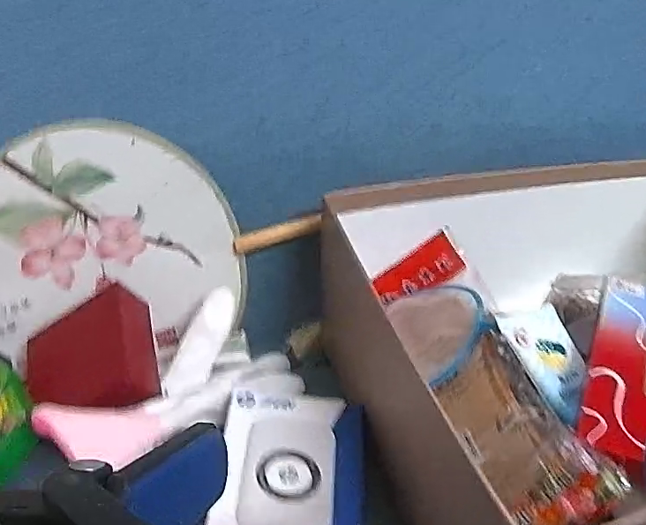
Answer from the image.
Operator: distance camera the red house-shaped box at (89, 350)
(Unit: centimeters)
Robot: 34.6 cm
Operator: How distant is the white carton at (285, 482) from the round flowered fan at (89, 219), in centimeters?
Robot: 18.9 cm
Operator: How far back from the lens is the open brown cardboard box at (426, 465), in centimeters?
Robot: 26.8 cm
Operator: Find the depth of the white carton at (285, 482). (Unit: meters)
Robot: 0.308 m
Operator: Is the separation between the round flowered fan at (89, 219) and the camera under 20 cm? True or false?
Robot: False
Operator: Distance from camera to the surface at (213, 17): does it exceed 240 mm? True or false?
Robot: True
